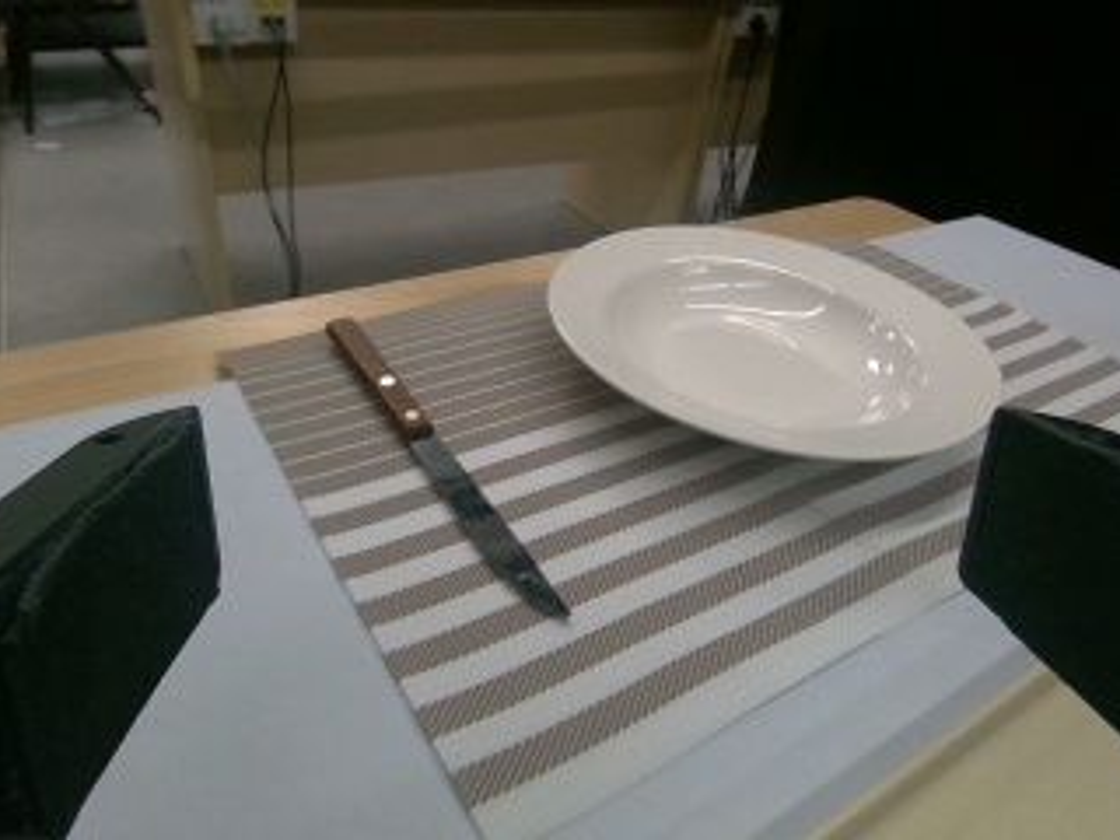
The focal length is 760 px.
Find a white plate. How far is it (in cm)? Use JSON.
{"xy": [771, 337], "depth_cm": 41.4}
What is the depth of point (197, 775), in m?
0.208
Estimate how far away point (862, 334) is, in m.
0.399
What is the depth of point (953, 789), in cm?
21.6
